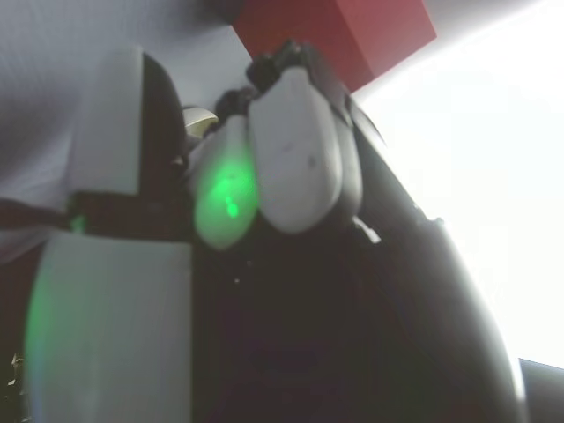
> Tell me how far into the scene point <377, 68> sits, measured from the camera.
Point <377, 68> sits about 184 mm away.
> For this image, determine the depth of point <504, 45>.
Point <504, 45> sits about 418 mm away.
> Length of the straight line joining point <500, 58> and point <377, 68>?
Around 377 mm, point to point.
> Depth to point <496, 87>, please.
Somewhere near 443 mm.
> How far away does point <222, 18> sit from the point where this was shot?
It's roughly 216 mm from the lens.
